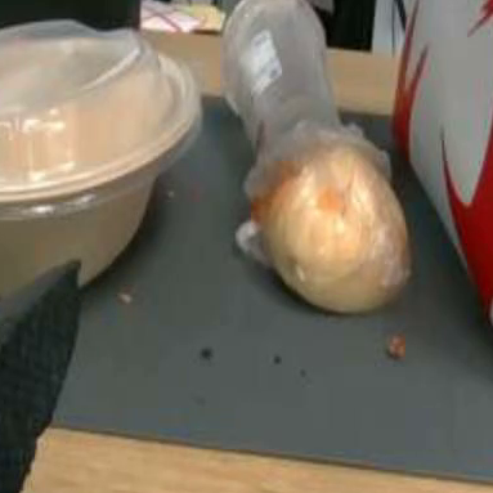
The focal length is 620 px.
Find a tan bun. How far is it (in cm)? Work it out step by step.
Position in the image: (331, 219)
Opposite edges: (273, 263), (397, 202)
Span in pixels = √((397 - 273)² + (263 - 202)²) = 138 px
Physical span ≈ 6.9 cm
Distance = focal length · physical span / span in pixels = 620 · 6.9 / 138 = 31.0 cm
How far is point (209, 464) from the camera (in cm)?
23.1
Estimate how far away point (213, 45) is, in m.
0.79
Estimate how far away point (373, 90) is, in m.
0.68
